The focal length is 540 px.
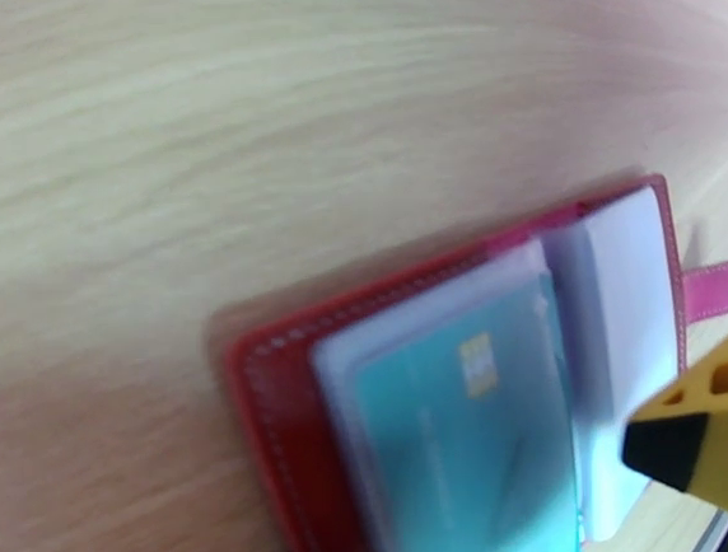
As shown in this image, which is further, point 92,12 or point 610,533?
point 610,533

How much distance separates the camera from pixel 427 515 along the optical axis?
93mm

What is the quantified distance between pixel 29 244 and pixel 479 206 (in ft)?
0.29

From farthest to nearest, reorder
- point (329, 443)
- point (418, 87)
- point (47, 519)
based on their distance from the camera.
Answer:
point (418, 87) → point (329, 443) → point (47, 519)

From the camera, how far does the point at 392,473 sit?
8.9 centimetres

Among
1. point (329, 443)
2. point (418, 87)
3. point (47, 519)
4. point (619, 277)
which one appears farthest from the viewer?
point (619, 277)

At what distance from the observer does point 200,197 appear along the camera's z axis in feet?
0.27

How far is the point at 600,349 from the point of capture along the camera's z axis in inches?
5.06

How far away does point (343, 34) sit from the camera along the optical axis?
0.10 meters

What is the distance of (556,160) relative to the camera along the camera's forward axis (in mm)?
134

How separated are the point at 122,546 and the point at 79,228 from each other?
0.170 ft

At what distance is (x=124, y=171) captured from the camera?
75 mm

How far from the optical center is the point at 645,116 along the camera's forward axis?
169 millimetres

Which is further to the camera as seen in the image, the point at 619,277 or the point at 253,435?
the point at 619,277

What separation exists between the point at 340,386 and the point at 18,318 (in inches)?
2.02

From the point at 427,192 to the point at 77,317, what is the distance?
0.07 m

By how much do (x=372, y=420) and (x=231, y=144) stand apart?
0.05 meters

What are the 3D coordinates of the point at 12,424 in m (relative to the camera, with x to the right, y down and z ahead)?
(-0.052, 0.021, 0.064)

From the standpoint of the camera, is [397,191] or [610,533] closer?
[397,191]

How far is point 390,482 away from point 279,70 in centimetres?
7.5

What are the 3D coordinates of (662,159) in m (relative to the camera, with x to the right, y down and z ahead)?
(0.114, -0.047, 0.176)

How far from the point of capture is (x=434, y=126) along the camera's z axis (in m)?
0.11

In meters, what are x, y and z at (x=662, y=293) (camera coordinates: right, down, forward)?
(0.096, 0.003, 0.151)
